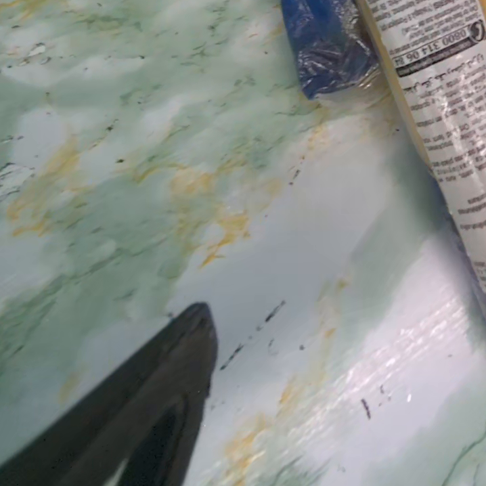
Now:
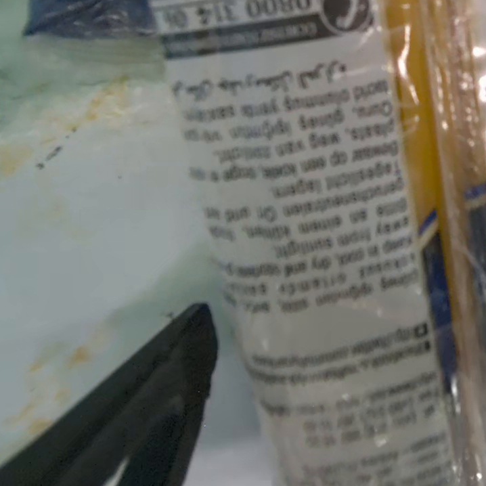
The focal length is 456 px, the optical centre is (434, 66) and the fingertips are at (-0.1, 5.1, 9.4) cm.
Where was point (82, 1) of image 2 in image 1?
[321, 76]
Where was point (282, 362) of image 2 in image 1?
[483, 196]
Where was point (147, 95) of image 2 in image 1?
[336, 127]
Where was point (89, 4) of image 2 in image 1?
[324, 77]
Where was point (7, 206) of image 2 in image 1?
[280, 211]
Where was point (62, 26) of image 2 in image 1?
[319, 90]
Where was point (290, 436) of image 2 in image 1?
out of view
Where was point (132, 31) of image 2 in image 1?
[347, 84]
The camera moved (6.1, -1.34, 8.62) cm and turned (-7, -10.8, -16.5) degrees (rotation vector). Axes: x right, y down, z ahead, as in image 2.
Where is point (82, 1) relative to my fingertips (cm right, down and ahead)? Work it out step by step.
Match in image 1: (321, 76)
Lens distortion: small
Corrected for the turn = (321, 76) rotated by (7, 10.8, 16.5) degrees = (417, 1)
Shift in x = 417 − 82 = 335 px
Pixels from centre = 417 − 434 = -17 px
Depth = (focal length × move right − pixels from centre × move ahead) ÷ shift = (456 × 6.1 − (-17) × 8.62) ÷ 335 = (2781.6 − (-146.54)) ÷ 335 = 2928.14 ÷ 335 = 8.7 cm
Right of the camera = (x − centre x) × depth ÷ focal length = (82 − 434) × 8.7 ÷ 456 = -6.7 cm
Down from the camera = (y − centre y) × depth ÷ focal length = (1 − 66) × 8.7 ÷ 456 = -1.2 cm
Offset = (right, down, depth) − fingertips = (-6.7, -1.2, 8.7) − (-0.1, 5.1, 9.4) = (-6.6, -6.3, -0.7) cm
Would closing now pinch that exact spot? no
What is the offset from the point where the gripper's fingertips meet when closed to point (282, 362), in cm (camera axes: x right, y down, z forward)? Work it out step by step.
Match in image 1: (483, 196)
Lens distortion: small
Corrected for the turn = (483, 196) rotated by (7, 10.8, 16.5) degrees = (537, 162)
Shift in x = 537 − 282 = 255 px
Pixels from centre = 537 − 434 = 103 px
Depth = (focal length × move right − pixels from centre × move ahead) ÷ shift = (456 × 6.1 − 103 × 8.62) ÷ 255 = (2781.6 − 887.86) ÷ 255 = 1893.74 ÷ 255 = 7.4 cm
Right of the camera ≈ -2.5 cm
Down from the camera ≈ 4.5 cm
Offset = (right, down, depth) − fingertips = (-2.5, 4.5, 7.4) − (-0.1, 5.1, 9.4) = (-2.4, -0.6, -2.0) cm
Would closing now pinch that exact spot? maybe
